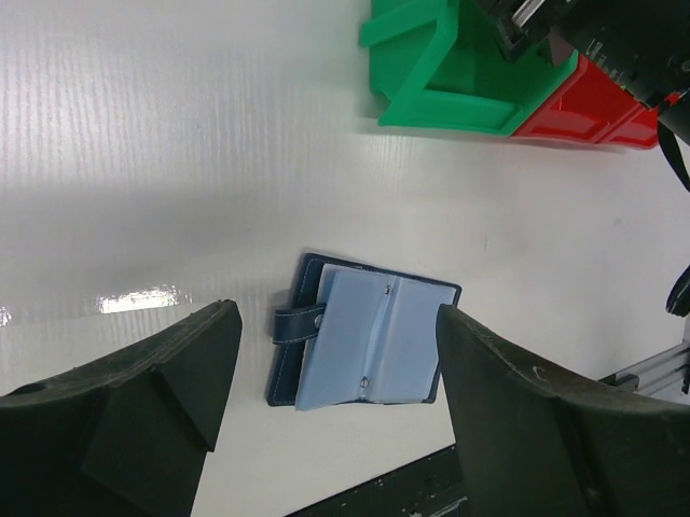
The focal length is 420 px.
- distant one of the holder at pixel [336, 323], pixel [456, 180]: pixel [456, 180]
- pixel [327, 153] observed depth: 270mm
- pixel [222, 138] distance to camera: 234mm
